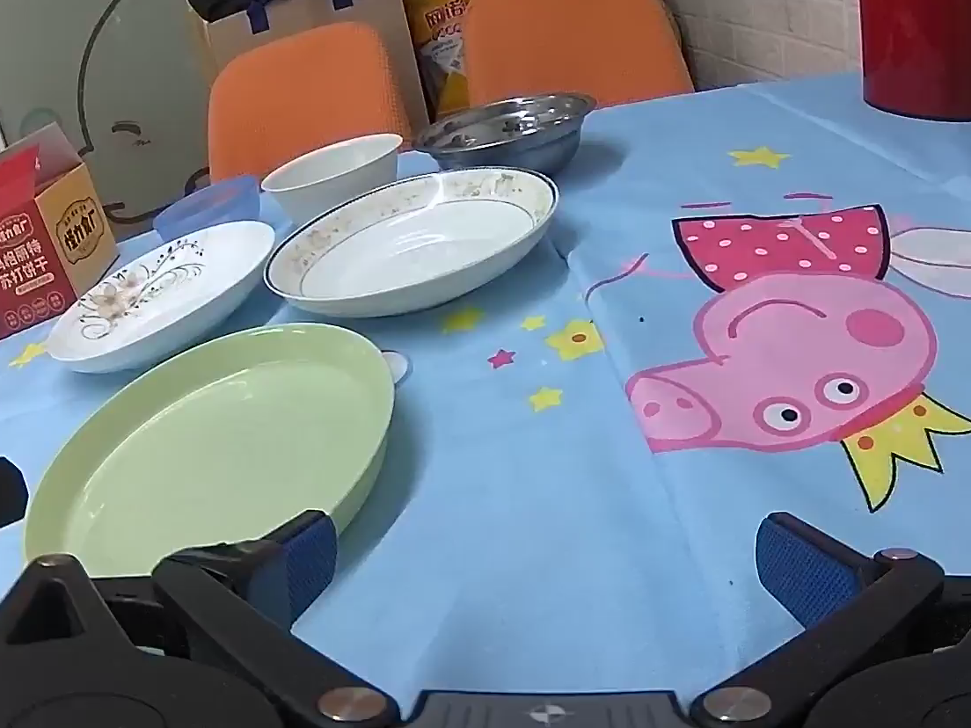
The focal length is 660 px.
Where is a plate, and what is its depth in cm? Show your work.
Location: (430, 238)
Edge pixels: (277, 294), (557, 192)
Size in the image = sqrt((557 - 277)^2 + (294 - 192)^2) = 298 px
Physical size ≈ 17.2 cm
Distance = focal length * physical size / size in the image = 660 * 17.2 / 298 = 38.1 cm
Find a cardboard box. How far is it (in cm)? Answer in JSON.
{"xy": [10, 242], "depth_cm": 43.3}
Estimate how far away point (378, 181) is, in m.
0.47
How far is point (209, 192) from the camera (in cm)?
53.5
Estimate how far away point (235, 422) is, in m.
0.28
